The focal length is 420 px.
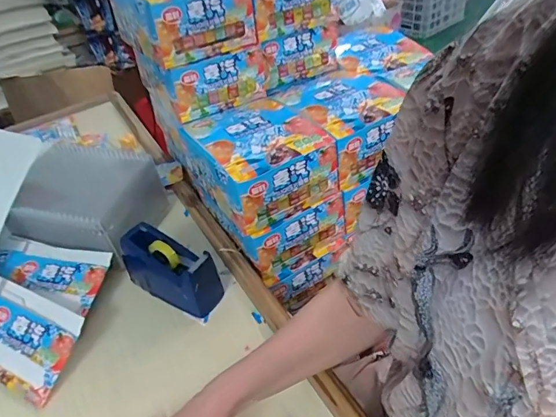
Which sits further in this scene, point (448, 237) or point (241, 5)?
point (241, 5)

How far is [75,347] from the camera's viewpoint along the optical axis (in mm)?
496

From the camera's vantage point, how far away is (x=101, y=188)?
68.1cm

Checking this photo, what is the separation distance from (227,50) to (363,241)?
1.282 feet

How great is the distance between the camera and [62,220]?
0.574 meters

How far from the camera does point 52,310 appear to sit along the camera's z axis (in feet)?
1.736

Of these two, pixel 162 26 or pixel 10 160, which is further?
pixel 10 160

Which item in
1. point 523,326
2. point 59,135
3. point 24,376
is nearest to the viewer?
point 523,326

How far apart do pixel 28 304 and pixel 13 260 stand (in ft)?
0.346

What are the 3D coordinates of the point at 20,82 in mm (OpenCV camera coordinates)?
(-646, -316, 1050)

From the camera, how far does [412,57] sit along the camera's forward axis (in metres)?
0.728

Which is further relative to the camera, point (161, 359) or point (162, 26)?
point (162, 26)

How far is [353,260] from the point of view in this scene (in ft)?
1.267

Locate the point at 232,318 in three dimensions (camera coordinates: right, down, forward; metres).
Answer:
(-0.059, 0.142, 0.542)

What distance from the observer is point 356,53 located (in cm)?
77.5

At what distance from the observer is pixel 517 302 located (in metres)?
0.181

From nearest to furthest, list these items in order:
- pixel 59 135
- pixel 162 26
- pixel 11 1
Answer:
pixel 162 26 → pixel 59 135 → pixel 11 1

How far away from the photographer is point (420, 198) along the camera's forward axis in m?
0.283

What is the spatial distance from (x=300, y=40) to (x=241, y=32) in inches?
4.55

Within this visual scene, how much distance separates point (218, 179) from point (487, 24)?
378 millimetres

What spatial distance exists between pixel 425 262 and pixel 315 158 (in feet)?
0.963

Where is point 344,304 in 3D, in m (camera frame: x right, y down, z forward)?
(0.064, 0.093, 0.406)

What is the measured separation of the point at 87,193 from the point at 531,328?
0.659 m
